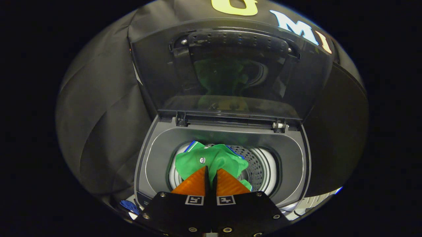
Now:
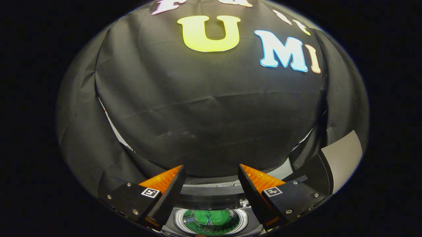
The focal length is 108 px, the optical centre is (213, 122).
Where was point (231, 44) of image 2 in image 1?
[251, 13]
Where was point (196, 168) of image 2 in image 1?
hidden
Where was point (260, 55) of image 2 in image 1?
[276, 23]
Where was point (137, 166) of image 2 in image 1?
[148, 108]
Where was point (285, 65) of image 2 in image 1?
[297, 35]
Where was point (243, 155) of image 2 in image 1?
hidden
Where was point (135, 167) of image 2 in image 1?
[145, 108]
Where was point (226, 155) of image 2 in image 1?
hidden
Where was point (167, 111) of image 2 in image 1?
hidden
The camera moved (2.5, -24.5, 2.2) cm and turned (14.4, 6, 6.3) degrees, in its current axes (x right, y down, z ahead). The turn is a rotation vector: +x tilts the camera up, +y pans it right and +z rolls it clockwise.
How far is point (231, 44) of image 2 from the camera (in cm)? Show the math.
In image 1: (251, 13)
Lens distortion: too large to triangulate
Estimated depth: about 39.6 cm
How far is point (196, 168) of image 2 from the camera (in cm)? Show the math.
In image 1: hidden, so can't triangulate
Estimated depth: about 77.1 cm
